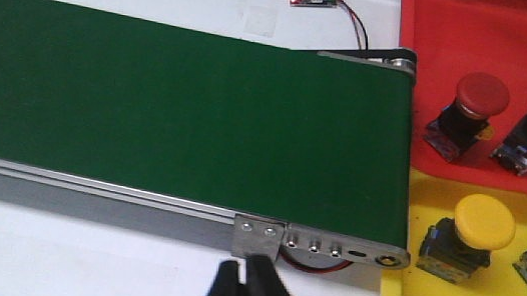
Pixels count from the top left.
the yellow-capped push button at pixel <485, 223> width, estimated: 0.037 meters
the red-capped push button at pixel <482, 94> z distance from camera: 0.365 meters
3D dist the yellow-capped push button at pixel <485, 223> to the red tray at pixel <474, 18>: 0.286 meters
